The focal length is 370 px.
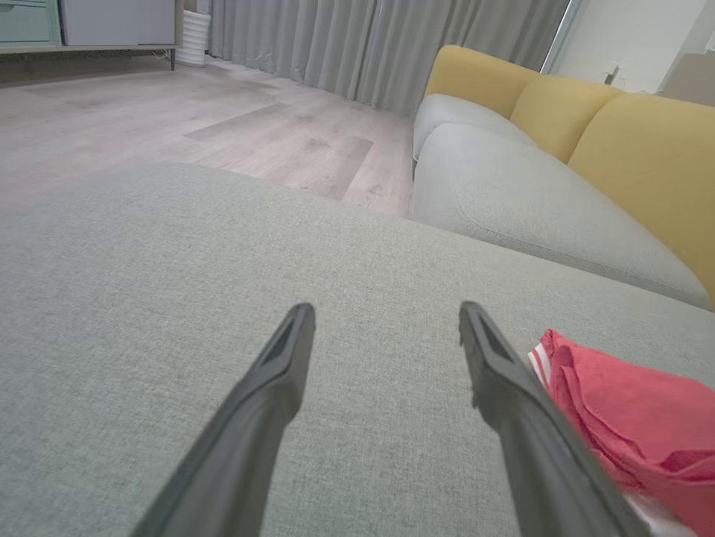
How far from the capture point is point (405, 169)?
198.3 centimetres

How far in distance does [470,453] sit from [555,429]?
153 mm

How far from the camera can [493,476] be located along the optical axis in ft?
0.606

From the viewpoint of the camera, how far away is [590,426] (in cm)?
19.2

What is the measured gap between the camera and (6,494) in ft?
0.469

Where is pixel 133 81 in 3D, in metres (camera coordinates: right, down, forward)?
(-1.246, -1.042, 2.115)

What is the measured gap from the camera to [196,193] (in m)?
0.390

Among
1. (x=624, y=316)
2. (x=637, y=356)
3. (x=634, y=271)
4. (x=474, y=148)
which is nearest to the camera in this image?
(x=637, y=356)

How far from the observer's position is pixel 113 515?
0.476 feet

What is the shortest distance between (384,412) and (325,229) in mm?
213

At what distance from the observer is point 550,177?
37.94 inches

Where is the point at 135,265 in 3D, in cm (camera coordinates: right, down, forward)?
(-15.7, -0.2, 26.8)

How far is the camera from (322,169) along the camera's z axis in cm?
165.2

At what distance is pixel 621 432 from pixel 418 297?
16.4cm

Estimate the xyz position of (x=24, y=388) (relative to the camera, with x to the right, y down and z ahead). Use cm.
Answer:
(-16.2, 5.9, 17.9)

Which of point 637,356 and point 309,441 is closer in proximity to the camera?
point 309,441

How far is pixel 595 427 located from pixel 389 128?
2.881 meters

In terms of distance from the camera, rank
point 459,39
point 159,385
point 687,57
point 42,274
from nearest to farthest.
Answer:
point 159,385 → point 42,274 → point 687,57 → point 459,39

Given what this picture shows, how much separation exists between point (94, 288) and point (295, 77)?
12.370 feet

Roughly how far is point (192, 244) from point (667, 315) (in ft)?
1.664

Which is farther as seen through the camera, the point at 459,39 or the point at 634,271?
the point at 459,39

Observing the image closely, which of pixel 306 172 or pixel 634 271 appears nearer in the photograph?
pixel 634 271

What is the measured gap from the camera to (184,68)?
273.1 cm
